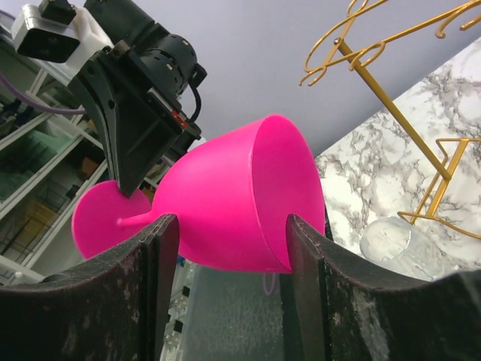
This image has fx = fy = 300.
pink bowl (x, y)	240,189
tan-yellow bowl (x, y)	tan-yellow bowl not found
